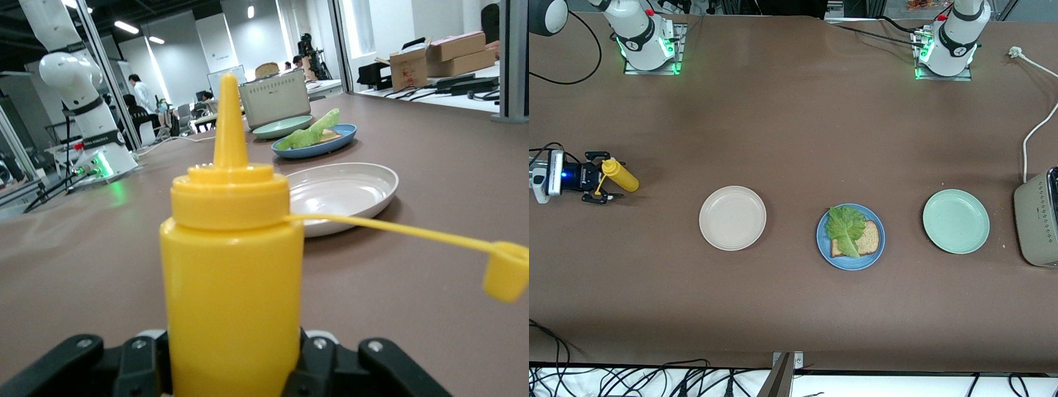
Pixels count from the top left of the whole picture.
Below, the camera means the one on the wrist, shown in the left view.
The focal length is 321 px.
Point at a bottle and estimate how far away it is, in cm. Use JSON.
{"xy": [232, 273], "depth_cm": 8.9}
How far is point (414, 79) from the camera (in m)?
1.280
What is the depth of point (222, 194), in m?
0.090
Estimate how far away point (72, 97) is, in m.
0.959
